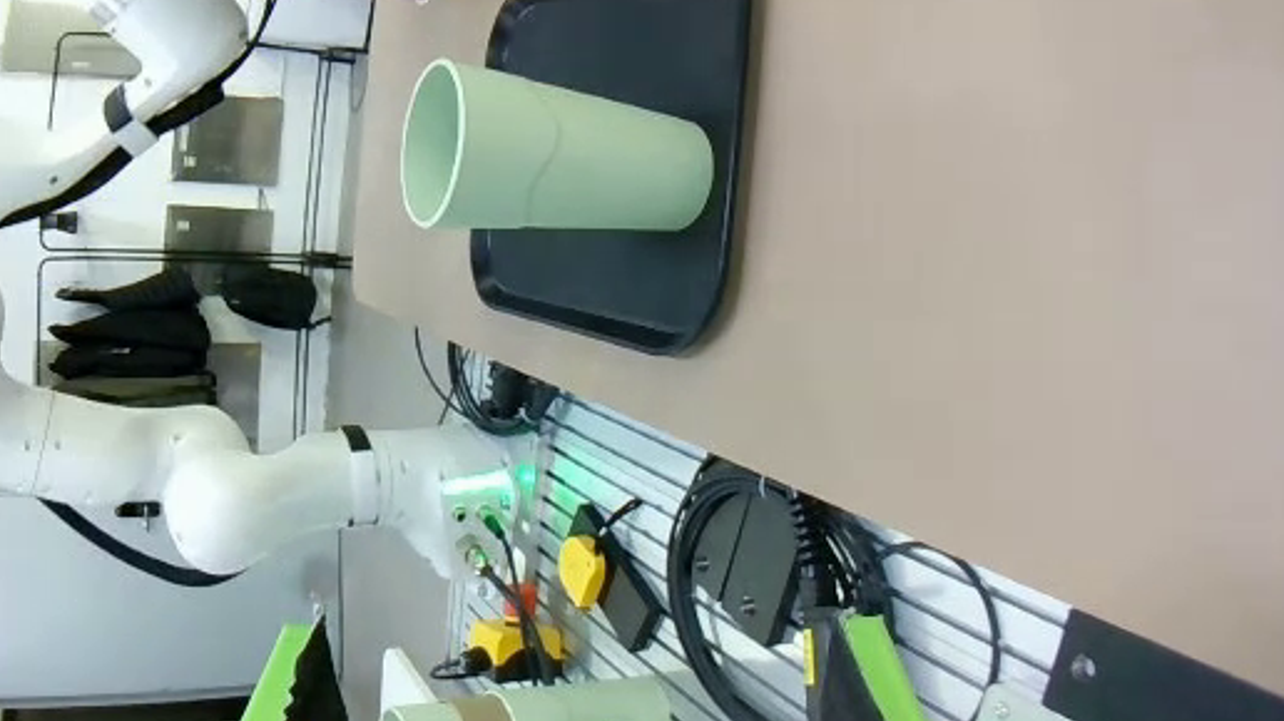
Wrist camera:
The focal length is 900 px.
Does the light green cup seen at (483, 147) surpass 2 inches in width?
Yes
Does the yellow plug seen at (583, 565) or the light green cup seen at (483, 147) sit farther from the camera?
yellow plug
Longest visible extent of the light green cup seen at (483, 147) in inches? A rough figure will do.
7
